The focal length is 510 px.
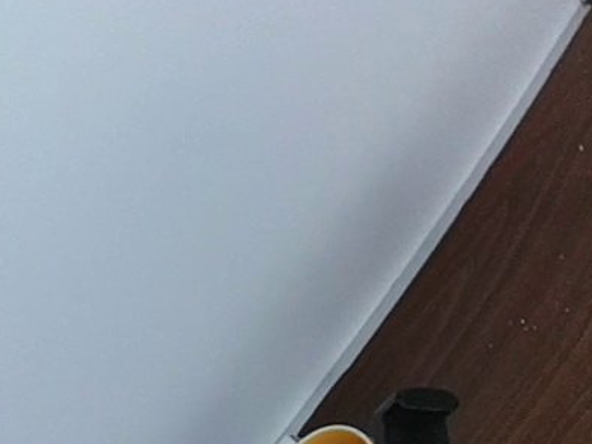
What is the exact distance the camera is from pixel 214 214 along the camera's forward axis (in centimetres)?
44.5

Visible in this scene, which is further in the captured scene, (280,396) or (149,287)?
(280,396)

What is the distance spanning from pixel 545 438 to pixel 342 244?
0.269 metres

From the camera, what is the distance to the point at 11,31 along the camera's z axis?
34.1cm

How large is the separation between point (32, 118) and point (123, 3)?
11.7 centimetres

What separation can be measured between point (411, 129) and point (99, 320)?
35.8 centimetres

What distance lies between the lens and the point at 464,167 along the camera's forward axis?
0.561m

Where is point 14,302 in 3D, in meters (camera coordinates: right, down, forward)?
(-0.235, 0.062, 0.378)

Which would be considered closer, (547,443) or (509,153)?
(547,443)

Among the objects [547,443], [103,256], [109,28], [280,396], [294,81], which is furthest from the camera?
[280,396]

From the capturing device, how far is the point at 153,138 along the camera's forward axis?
16.14 inches

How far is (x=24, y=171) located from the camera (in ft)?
1.203

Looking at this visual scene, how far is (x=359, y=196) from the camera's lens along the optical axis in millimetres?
507

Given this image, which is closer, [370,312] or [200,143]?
[200,143]

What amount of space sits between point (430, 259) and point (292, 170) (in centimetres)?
17.5

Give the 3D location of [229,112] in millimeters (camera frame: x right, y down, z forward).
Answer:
(-58, -95, 435)

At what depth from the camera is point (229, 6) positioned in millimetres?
416

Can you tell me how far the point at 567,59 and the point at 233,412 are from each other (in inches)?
22.48

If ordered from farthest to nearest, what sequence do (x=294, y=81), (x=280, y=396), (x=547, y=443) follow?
(x=280, y=396) > (x=294, y=81) > (x=547, y=443)

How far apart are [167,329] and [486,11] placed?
0.495m

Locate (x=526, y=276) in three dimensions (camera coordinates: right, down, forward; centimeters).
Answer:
(20.5, 4.6, 42.1)

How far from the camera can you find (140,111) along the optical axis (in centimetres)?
40.1

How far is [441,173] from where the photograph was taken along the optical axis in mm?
547
